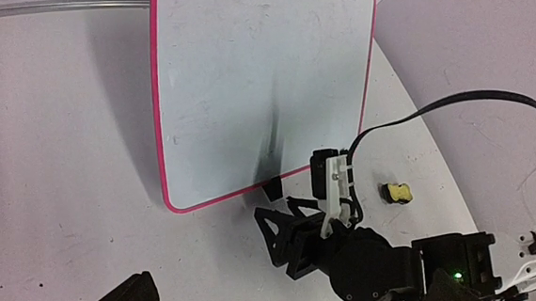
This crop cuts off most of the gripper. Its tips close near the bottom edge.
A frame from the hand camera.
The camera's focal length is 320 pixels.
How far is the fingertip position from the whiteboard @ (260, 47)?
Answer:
Something like 0.298 m.
